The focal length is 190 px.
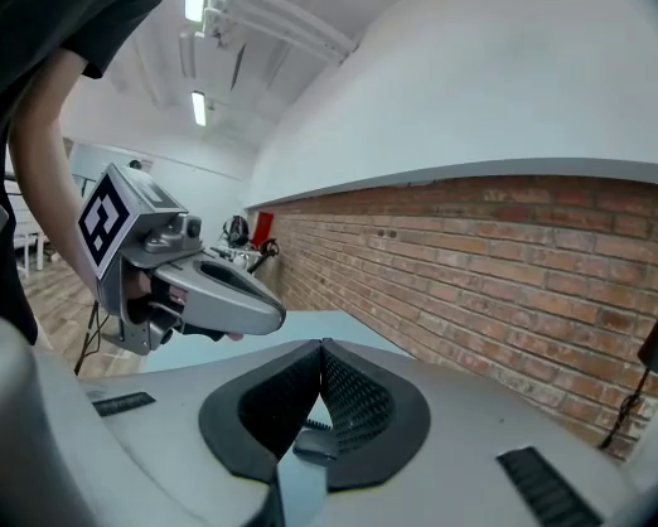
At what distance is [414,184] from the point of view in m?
0.742

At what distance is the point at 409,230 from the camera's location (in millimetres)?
750

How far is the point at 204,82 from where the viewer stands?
5.968ft

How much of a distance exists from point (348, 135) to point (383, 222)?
57.4 centimetres

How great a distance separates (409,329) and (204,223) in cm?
441.2

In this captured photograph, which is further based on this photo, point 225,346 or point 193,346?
point 225,346

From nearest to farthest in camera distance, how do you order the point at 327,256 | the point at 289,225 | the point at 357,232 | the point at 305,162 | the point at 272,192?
the point at 357,232 < the point at 327,256 < the point at 305,162 < the point at 289,225 < the point at 272,192

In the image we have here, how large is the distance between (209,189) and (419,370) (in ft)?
15.505

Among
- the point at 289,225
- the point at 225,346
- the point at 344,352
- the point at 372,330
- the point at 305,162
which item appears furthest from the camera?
the point at 289,225

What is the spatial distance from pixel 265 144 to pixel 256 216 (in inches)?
82.08

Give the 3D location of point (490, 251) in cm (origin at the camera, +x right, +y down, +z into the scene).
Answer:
(49.7, -2.6, 48.7)

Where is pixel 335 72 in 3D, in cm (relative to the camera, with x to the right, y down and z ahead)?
(8.1, -176.8, 127.7)

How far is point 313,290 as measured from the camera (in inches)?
51.22

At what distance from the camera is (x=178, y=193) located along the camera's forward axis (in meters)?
3.334

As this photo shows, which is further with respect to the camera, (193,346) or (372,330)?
(372,330)

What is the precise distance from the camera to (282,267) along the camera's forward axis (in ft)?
5.998

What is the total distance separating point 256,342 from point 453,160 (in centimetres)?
82.1

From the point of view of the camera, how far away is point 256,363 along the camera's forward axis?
8.3 centimetres

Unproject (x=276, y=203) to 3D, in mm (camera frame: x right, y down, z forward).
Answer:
(-659, -748, 2263)

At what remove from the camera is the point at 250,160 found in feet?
12.461

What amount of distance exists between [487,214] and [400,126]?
49.1 centimetres

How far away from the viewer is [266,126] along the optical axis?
10.063 ft

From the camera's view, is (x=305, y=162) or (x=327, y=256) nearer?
(x=327, y=256)
